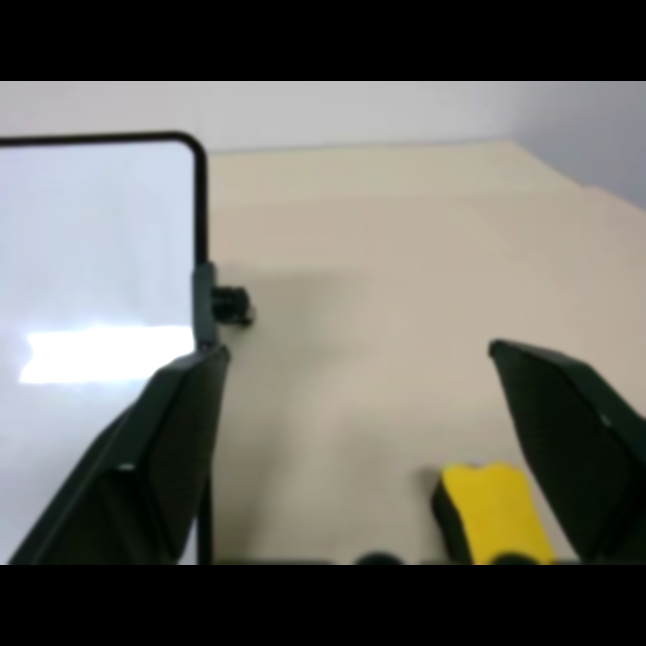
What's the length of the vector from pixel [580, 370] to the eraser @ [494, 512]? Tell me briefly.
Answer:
It comes to 0.109 m.
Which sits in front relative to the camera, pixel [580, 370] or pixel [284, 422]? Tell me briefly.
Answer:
Pixel [580, 370], I think.
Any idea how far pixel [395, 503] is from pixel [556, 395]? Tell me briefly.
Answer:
approx 0.121 m
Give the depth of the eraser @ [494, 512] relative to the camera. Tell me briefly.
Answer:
That's 0.159 m.
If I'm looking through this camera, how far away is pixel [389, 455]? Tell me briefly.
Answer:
Maybe 0.191 m.
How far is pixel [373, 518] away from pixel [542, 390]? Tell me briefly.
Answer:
Roughly 0.117 m in a straight line.
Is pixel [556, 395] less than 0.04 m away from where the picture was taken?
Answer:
no
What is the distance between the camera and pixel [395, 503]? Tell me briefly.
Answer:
0.176 m, roughly.
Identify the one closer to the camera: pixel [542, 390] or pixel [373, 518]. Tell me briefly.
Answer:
Pixel [542, 390] is in front.
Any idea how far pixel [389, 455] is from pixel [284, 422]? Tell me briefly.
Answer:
0.053 m or so.
